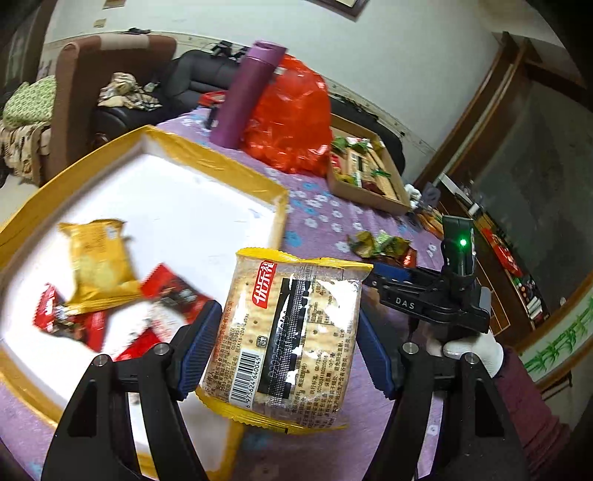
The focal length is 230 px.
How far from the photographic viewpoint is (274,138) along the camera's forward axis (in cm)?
39.9

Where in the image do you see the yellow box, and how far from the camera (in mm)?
(208, 162), 282 mm

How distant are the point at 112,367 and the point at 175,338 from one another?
3.1cm

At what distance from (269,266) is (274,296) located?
16 millimetres

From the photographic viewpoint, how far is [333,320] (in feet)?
0.324

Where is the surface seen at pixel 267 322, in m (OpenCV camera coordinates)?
(-0.008, 0.037, 0.102)

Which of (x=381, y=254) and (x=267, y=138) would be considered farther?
(x=267, y=138)

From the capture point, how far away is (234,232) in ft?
0.837

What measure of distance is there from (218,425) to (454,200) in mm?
1613

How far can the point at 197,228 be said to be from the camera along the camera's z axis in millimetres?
233

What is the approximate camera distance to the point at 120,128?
0.815 metres

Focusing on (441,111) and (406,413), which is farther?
(441,111)

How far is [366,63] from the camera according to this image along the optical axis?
1233mm

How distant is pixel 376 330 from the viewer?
87 mm

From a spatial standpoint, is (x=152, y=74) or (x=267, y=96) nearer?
(x=267, y=96)

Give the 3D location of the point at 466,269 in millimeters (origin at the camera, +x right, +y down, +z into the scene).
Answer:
(168, 25, 163)

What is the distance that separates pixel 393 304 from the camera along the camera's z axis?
0.674 ft

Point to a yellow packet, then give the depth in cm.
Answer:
(96, 259), 12.4 cm
